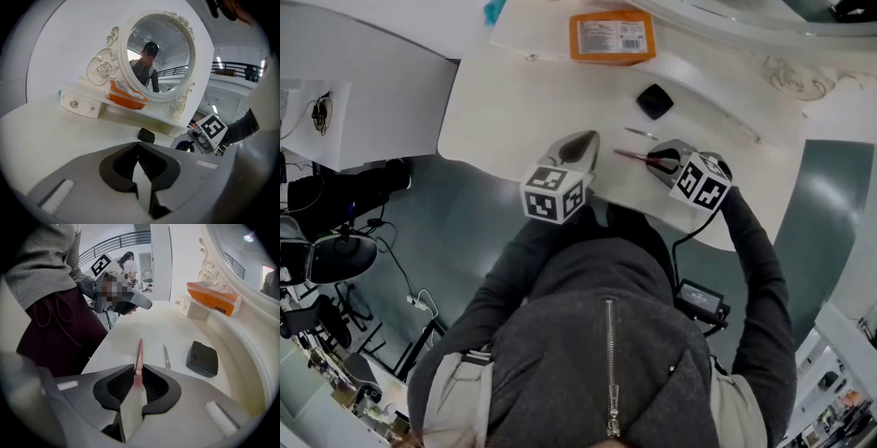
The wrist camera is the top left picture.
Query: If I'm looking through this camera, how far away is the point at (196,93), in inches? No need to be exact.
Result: 18
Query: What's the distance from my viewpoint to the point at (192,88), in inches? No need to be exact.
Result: 16
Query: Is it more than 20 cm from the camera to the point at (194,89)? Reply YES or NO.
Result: YES
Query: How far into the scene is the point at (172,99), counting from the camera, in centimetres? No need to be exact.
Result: 39
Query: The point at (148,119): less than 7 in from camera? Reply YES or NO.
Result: NO
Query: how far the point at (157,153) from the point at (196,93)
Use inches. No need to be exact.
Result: 26
